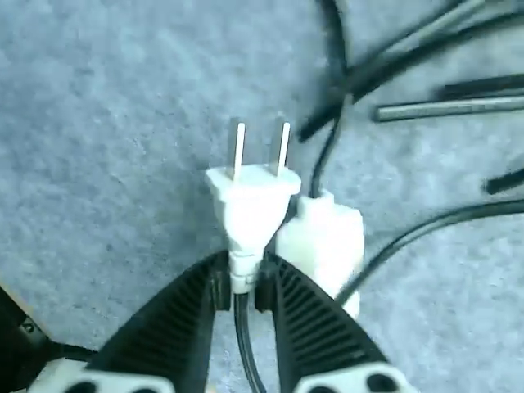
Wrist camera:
Estimate depth: the white two-prong plug at (247, 193). Measure in centimeters. Answer in JSON. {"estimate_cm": 10.2}
Can you see whether the point at (168, 295) or the point at (384, 186) is farther from the camera? Answer in JSON. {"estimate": "point at (384, 186)"}
The point at (337, 71) — depth, in centimeters? Answer in JSON. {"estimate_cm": 11.1}
Is the point at (75, 266) more remote from the camera than the point at (270, 150)? Answer in JSON. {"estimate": true}
Quick one: depth of the point at (67, 207), in centimeters? Answer in JSON. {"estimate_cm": 13.7}
How far from the camera would you say the point at (462, 167) is, in centimeters? Answer in JSON. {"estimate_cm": 12.4}
Checking: how far is the white two-prong plug at (247, 193) from the point at (270, 150), in centimeters? Answer in JSON. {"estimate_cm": 2.6}
